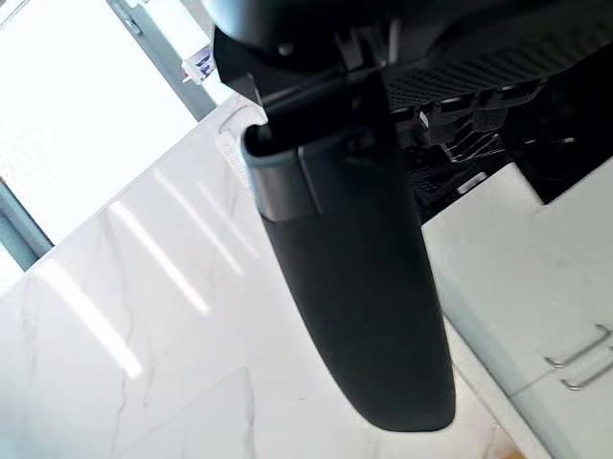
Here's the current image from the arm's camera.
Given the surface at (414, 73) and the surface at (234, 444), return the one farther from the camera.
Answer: surface at (234, 444)
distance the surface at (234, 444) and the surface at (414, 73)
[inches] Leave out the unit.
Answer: 36.8
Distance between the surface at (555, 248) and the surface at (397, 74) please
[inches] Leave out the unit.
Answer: 28.4
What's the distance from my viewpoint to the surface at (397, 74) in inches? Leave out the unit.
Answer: 2.1
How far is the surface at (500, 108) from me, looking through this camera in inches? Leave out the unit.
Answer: 4.7
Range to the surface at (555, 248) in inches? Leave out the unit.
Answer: 23.2
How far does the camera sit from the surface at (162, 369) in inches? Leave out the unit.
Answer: 29.5
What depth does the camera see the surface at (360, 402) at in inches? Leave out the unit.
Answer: 3.0
